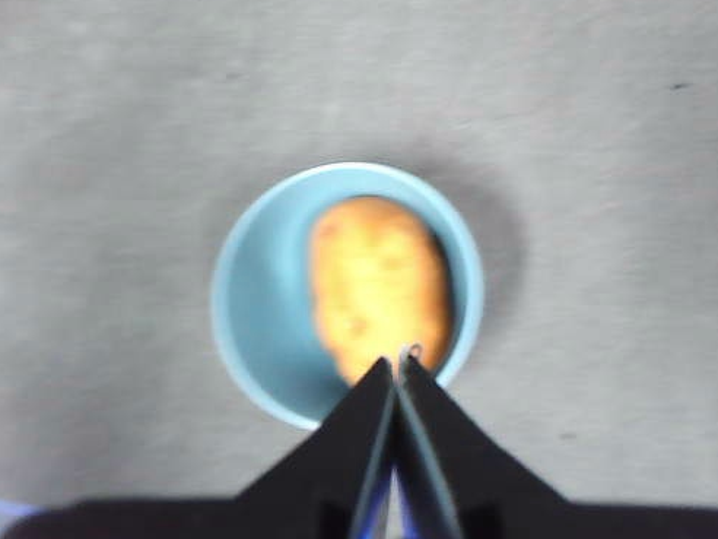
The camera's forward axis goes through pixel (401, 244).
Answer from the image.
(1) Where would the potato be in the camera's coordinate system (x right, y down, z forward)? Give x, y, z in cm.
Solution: [-1.0, 1.7, 28.7]
